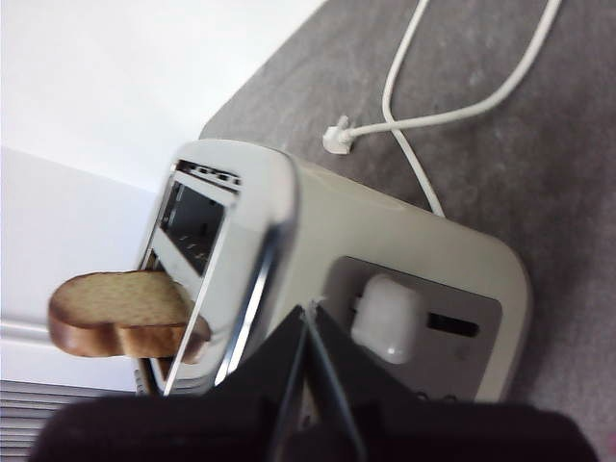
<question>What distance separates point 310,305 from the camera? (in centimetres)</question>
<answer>Looks like 12.8 cm.</answer>
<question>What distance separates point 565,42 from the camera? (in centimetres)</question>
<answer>Looks like 29.2 cm.</answer>
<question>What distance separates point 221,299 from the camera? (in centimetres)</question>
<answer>Looks like 18.2 cm.</answer>
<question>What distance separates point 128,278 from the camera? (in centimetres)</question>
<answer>Looks like 29.9 cm.</answer>
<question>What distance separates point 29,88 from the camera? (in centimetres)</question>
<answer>Looks like 97.6 cm.</answer>
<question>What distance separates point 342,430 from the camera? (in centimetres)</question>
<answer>Looks like 8.2 cm.</answer>
